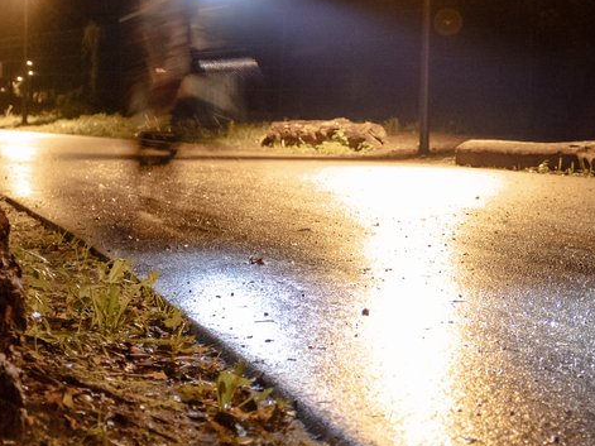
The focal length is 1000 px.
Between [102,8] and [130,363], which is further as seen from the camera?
[102,8]

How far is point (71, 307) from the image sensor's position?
567 centimetres

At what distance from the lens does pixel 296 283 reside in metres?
6.69

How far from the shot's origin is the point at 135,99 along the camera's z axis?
112 feet

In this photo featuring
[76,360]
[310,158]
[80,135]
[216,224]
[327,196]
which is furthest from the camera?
[80,135]

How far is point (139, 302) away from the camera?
601 cm

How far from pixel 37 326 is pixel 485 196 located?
24.8 ft

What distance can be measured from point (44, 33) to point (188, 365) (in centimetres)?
3814

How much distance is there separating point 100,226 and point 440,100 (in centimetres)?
2318

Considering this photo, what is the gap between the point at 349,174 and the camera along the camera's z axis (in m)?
14.9

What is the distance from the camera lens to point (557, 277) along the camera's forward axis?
675 centimetres

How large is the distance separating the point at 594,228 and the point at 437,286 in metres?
3.10

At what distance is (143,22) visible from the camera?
3654 cm

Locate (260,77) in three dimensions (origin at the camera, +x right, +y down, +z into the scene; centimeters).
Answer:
(-109, -448, 3110)

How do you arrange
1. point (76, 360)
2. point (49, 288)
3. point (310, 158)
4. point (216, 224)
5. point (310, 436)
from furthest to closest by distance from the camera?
point (310, 158) > point (216, 224) > point (49, 288) > point (76, 360) > point (310, 436)

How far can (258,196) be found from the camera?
1194cm

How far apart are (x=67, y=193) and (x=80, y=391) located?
27.2 feet

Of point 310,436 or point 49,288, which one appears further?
point 49,288

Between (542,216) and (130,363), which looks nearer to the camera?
(130,363)

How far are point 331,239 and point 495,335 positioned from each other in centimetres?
351

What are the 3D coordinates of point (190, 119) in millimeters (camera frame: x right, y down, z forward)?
(-2959, -2943, 28903)

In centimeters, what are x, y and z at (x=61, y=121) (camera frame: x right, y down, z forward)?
(-737, -325, 3320)

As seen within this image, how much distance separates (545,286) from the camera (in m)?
6.46
